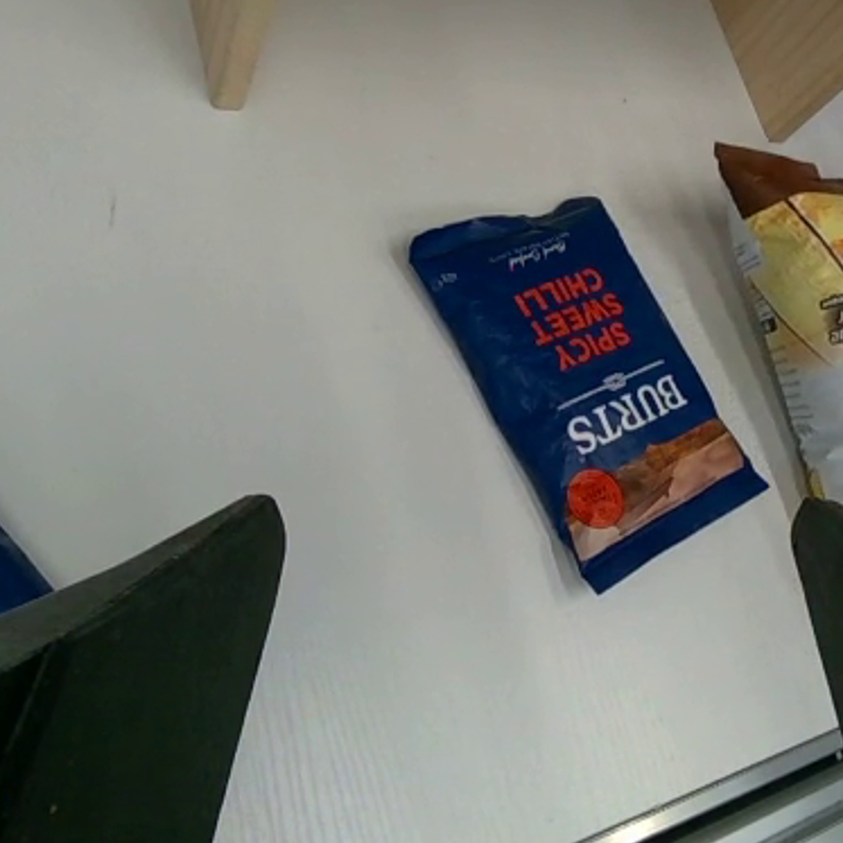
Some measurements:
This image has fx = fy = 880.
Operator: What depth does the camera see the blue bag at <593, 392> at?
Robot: The blue bag at <593, 392> sits about 44.4 centimeters away.
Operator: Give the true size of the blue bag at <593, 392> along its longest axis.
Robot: 19.5 centimeters end to end.
